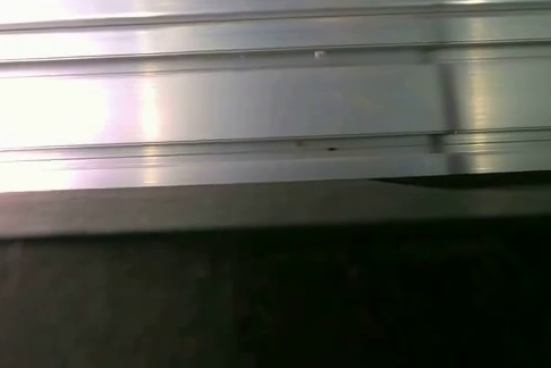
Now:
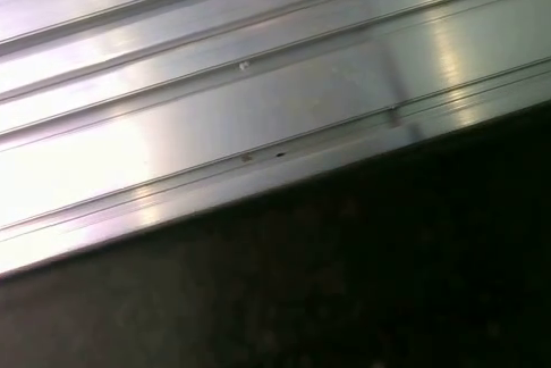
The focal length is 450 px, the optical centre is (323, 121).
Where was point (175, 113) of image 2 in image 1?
[235, 81]
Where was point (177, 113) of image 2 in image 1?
[238, 82]
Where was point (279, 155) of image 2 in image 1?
[330, 149]
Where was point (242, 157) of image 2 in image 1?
[295, 141]
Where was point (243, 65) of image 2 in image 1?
[318, 53]
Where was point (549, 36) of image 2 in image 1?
out of view
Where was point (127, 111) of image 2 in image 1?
[194, 68]
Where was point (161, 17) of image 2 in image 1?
out of view
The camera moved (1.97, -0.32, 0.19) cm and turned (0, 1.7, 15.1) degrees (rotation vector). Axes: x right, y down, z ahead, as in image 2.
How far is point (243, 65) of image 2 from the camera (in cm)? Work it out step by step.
Match in image 1: (318, 53)
Lens distortion: small
With the camera's turn undone = (318, 53) rotated by (0, -1.7, -15.1) degrees = (287, 58)
Parallax in x = 287 - 243 = 44 px
Pixels from centre = 287 - 323 = -36 px
Depth = (focal length × move right - pixels from centre × move ahead) / parallax = (450 × 1.97 - (-36) × 0.19) / 44 = (886.5 - (-6.84)) / 44 = 893.34 / 44 = 20.3 cm
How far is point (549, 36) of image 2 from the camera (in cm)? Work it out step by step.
Match in image 1: out of view, so can't triangulate
Estimated depth ≈ 21.8 cm
